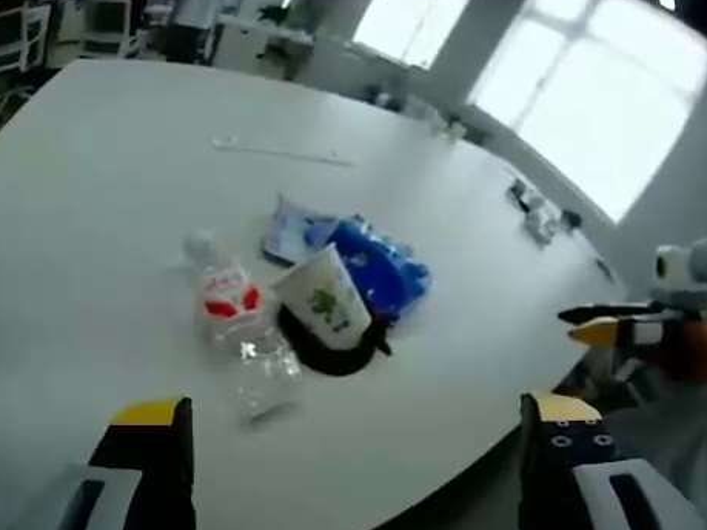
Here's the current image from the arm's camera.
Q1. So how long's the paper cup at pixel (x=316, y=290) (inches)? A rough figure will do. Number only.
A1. 3

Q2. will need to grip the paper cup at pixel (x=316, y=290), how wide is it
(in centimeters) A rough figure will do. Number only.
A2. 6

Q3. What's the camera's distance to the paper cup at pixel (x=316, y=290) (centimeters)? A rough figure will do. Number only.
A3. 28

